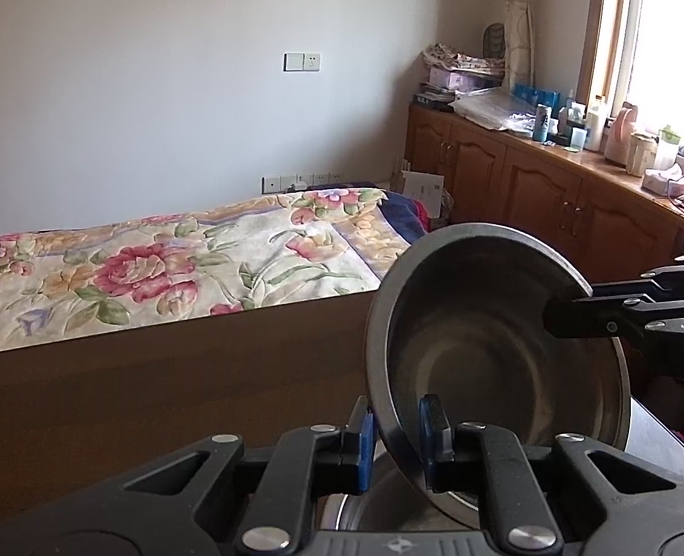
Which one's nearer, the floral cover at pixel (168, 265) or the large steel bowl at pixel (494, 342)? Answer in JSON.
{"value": "large steel bowl"}
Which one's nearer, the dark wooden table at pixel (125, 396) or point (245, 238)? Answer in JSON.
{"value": "dark wooden table at pixel (125, 396)"}
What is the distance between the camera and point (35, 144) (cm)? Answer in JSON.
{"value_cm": 163.0}
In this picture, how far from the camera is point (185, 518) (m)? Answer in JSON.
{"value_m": 0.064}
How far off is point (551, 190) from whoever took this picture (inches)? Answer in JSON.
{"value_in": 56.6}
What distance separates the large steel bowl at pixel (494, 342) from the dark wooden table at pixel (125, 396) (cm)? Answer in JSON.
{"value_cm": 30.3}
